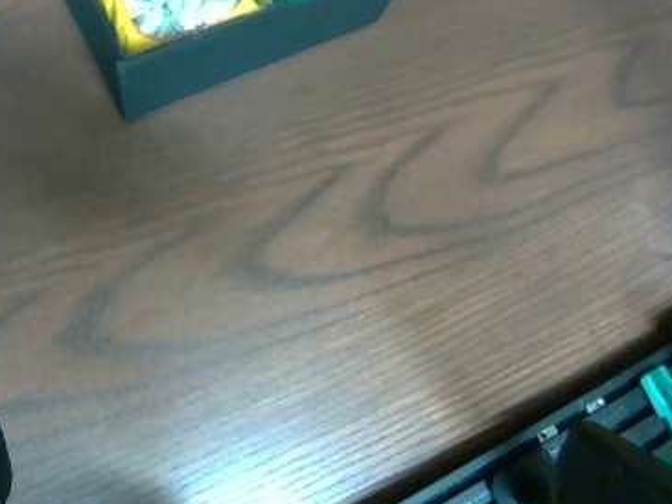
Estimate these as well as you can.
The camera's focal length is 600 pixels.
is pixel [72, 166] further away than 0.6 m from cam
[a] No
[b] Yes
a
